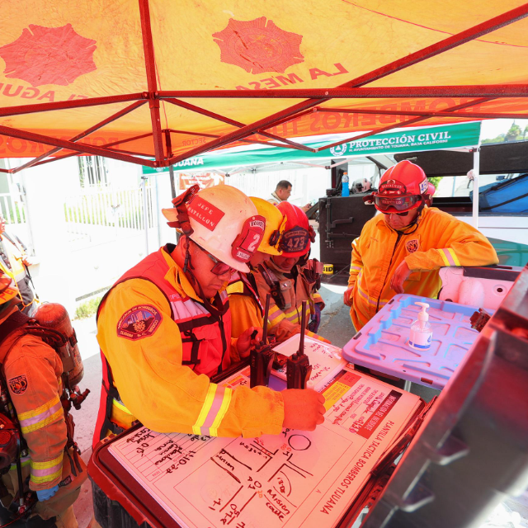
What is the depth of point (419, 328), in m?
2.123
